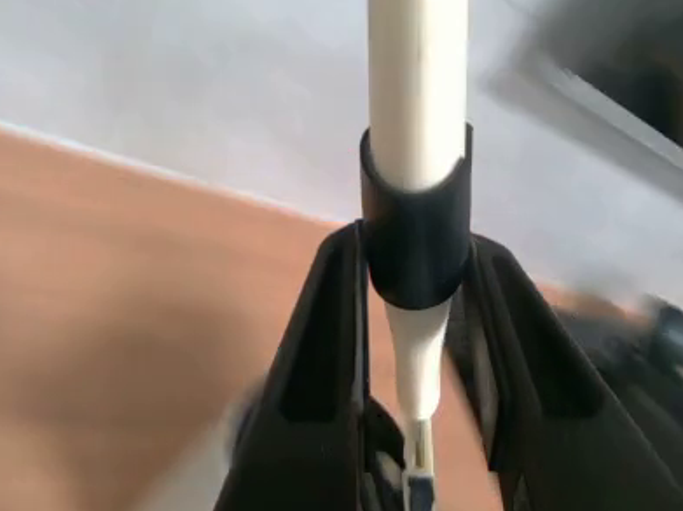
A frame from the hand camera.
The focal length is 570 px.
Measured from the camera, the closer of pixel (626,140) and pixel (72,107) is pixel (72,107).
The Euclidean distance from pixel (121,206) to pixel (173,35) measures 205 mm.
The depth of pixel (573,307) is 1262 mm.
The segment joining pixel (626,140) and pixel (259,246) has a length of 638 mm.
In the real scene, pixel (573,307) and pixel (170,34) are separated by 1014 mm, point to point.
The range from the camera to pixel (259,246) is 783 mm.
